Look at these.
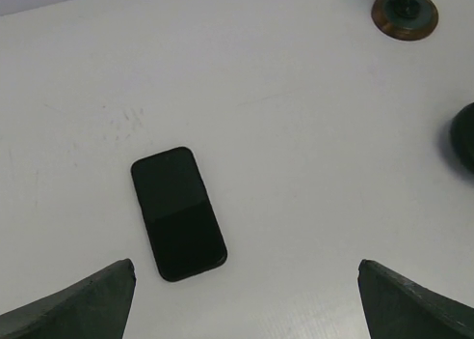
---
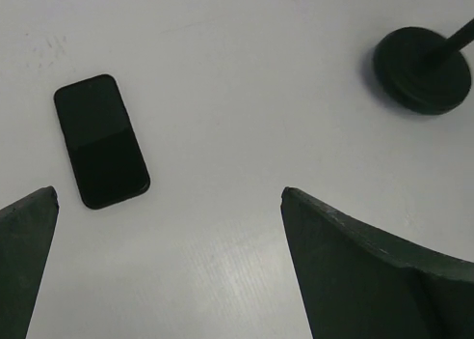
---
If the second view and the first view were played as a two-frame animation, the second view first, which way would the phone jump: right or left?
right
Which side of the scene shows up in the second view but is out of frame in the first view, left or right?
right
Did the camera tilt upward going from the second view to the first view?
yes
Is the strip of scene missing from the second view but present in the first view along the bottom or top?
top
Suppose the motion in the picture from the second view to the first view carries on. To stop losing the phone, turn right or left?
right
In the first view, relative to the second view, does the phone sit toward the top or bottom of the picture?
bottom
